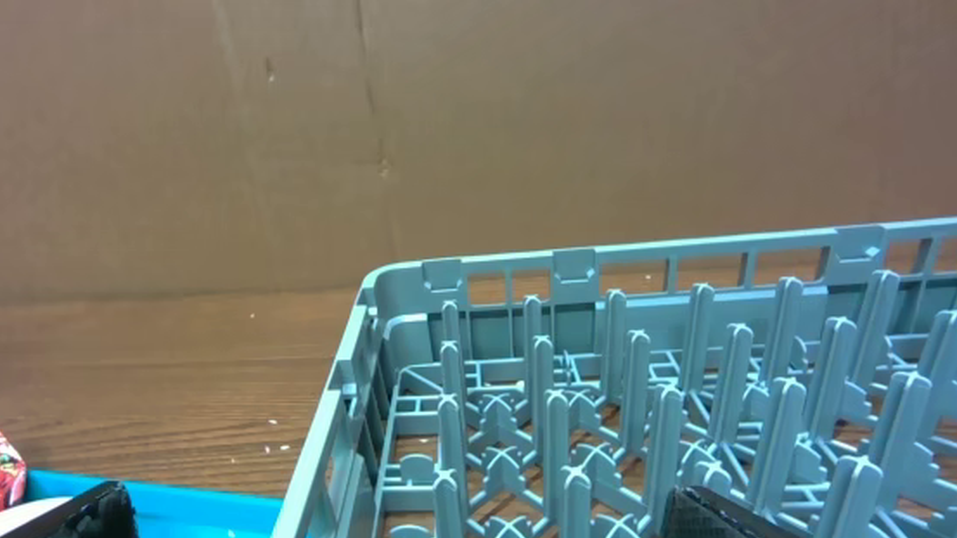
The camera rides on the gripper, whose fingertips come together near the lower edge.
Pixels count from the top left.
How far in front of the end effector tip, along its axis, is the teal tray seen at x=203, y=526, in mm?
183 millimetres from the fingertips.
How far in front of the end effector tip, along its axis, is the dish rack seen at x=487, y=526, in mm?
145 millimetres from the fingertips.
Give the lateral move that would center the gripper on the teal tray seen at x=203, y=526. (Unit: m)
Around 0.121 metres left.
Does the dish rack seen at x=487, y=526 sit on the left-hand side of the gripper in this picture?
No
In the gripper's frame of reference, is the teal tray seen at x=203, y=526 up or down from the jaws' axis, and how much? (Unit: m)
You'd move 0.192 metres down.
